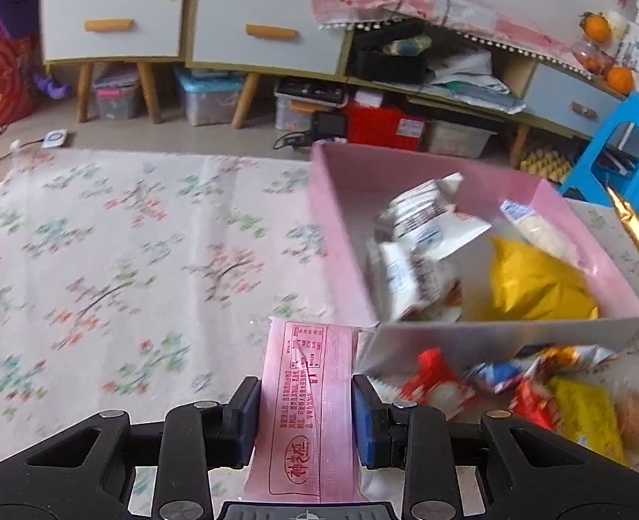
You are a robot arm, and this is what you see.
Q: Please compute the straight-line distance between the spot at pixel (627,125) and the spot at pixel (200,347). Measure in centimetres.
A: 155.6 cm
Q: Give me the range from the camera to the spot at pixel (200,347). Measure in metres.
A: 0.244 m
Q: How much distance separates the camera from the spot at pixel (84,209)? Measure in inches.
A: 12.3 in
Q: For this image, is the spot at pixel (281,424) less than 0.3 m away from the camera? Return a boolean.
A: true
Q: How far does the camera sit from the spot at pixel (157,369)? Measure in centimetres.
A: 22.7 cm
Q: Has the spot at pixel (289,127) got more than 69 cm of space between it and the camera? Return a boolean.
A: true
